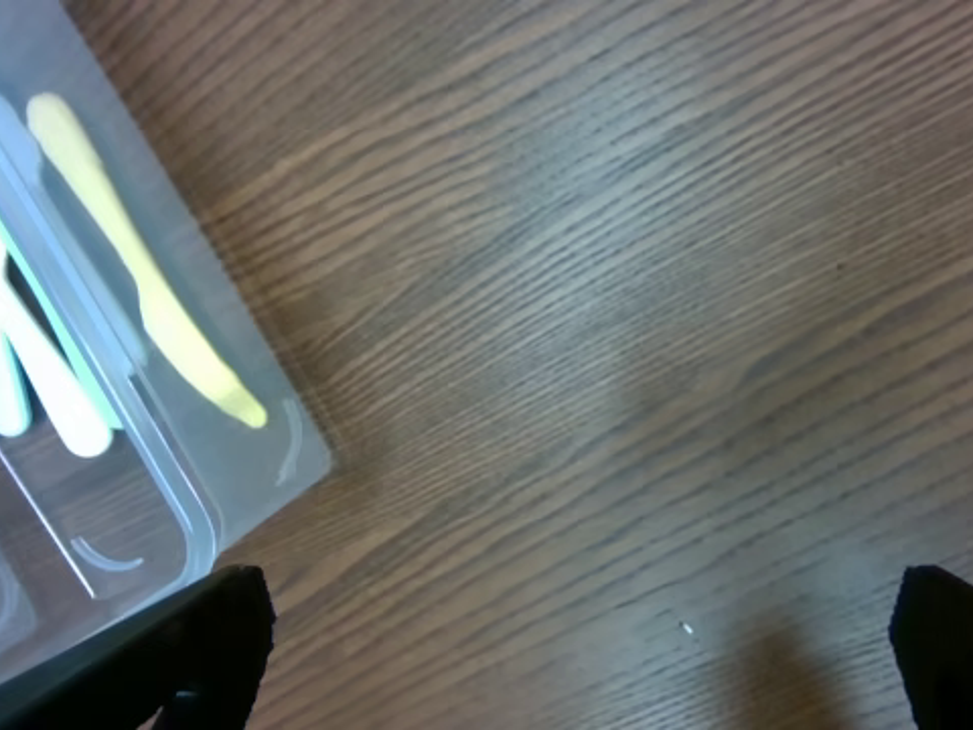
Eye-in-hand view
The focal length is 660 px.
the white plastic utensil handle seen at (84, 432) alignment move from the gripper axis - Left: 230 mm; down: 86 mm
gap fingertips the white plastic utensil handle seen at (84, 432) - 311 mm
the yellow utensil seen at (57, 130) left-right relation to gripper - Left
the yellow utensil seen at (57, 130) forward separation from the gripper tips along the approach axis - 233 mm
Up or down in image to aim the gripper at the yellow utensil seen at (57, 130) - Up
